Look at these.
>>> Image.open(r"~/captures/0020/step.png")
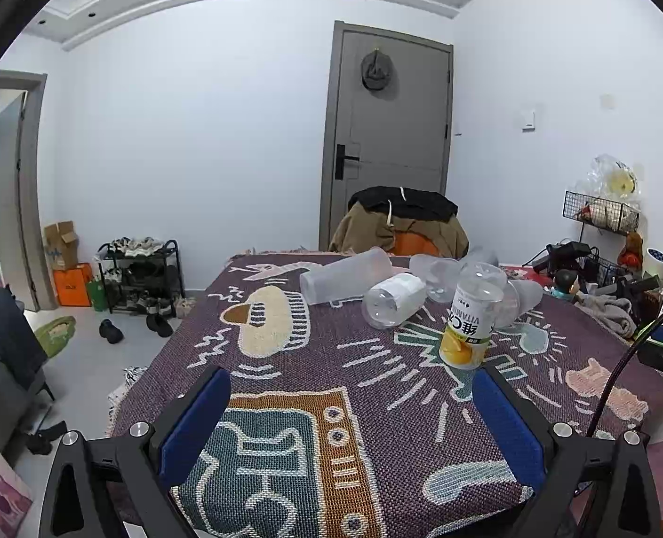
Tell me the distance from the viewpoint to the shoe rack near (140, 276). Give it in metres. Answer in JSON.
{"value_m": 1.72}
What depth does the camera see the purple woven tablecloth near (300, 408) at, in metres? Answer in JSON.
{"value_m": 0.27}
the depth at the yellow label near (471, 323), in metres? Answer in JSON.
{"value_m": 0.31}
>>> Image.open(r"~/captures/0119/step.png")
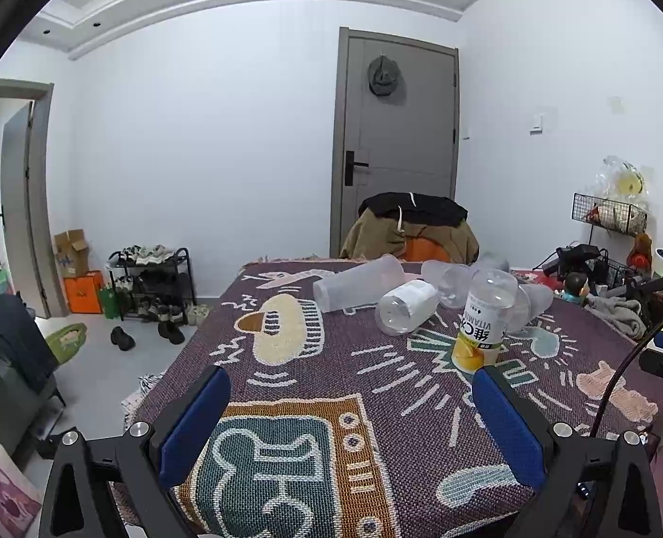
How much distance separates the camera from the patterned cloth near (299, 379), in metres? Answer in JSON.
{"value_m": 0.33}
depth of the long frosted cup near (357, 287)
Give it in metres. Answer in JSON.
{"value_m": 0.50}
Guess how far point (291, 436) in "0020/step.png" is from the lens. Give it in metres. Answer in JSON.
{"value_m": 0.23}
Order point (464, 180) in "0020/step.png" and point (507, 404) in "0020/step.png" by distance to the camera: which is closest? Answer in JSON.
{"value": "point (507, 404) in \"0020/step.png\""}
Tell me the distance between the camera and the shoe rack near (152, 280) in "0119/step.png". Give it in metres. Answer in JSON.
{"value_m": 1.78}
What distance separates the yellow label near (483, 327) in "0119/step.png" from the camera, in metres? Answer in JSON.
{"value_m": 0.30}
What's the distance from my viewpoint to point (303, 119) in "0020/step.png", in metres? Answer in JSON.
{"value_m": 1.73}
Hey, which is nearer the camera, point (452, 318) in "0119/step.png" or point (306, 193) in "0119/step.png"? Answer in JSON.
{"value": "point (452, 318) in \"0119/step.png\""}
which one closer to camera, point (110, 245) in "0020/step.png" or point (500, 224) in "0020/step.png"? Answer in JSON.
{"value": "point (500, 224) in \"0020/step.png\""}
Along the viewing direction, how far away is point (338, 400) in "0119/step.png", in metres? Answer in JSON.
{"value_m": 0.30}
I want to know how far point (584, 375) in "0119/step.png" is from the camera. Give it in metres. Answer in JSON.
{"value_m": 0.28}
